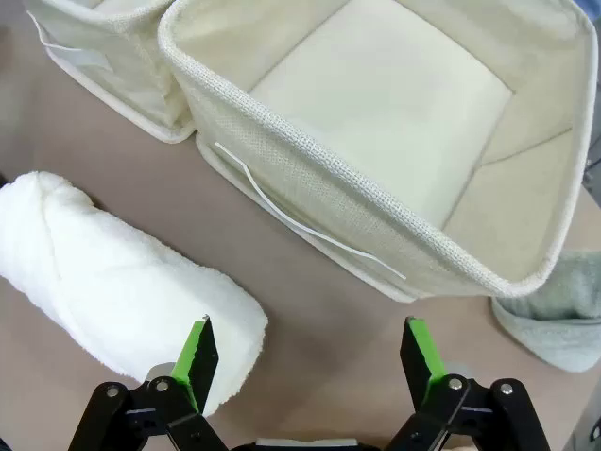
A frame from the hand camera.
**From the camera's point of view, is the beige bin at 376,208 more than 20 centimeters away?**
No

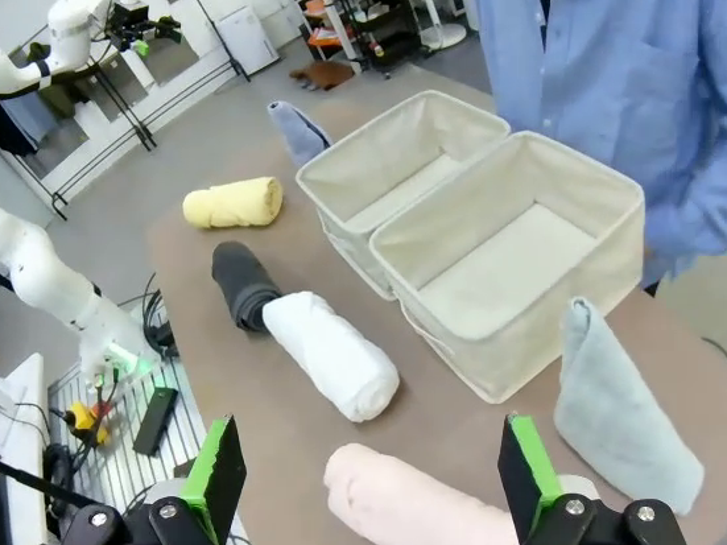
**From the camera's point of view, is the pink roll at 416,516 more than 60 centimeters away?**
No

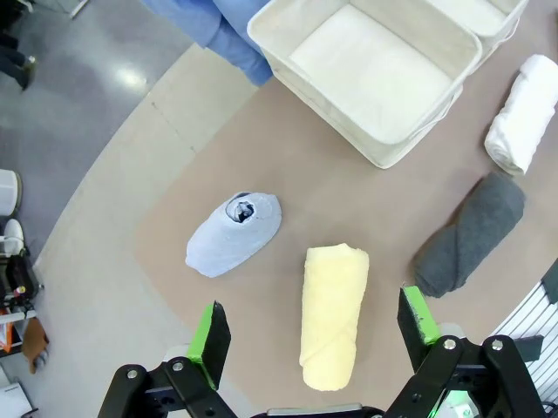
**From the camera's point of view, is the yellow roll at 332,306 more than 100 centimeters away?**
No

